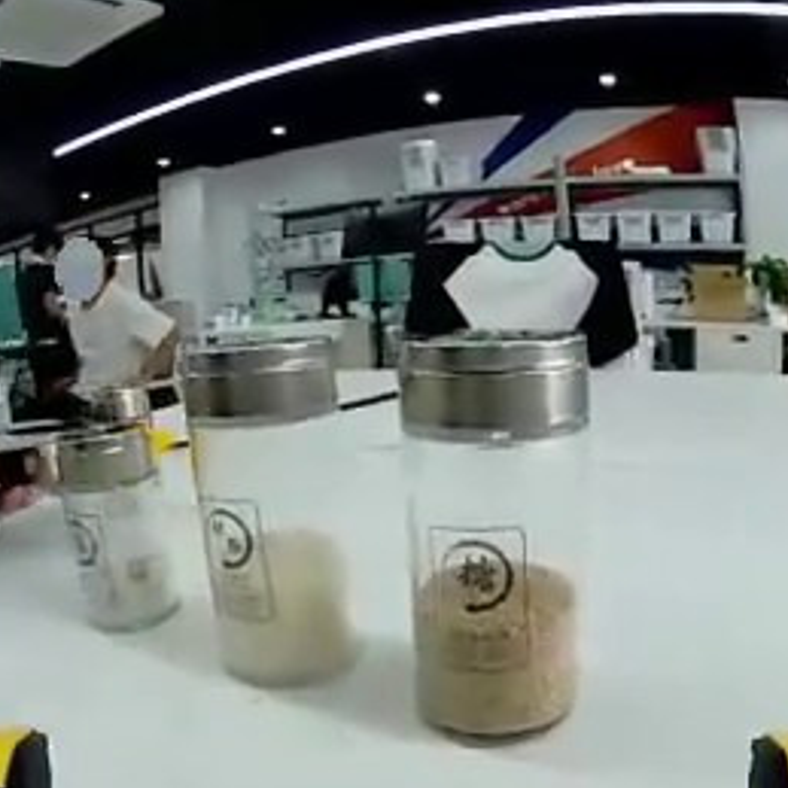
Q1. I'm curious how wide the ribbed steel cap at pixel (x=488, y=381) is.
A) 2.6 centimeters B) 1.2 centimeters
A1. A

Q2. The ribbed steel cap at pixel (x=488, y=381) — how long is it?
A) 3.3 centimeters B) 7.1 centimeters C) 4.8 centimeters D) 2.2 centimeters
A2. C

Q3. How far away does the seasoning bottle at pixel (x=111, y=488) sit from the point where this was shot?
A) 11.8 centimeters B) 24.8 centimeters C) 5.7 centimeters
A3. B

